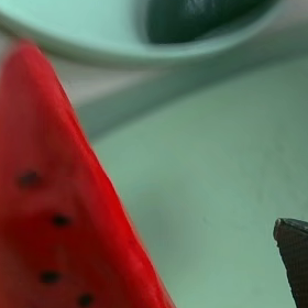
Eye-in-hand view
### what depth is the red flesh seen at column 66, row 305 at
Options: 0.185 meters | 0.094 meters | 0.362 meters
0.094 meters

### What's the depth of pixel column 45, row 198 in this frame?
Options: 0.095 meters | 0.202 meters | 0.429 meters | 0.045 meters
0.095 meters

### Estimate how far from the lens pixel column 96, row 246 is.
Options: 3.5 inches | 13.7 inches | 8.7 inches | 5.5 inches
3.5 inches

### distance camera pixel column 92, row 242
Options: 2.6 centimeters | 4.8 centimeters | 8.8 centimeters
8.8 centimeters

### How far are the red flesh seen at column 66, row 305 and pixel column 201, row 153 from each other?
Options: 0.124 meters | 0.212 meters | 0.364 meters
0.124 meters

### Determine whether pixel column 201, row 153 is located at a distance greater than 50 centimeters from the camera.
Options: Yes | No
No

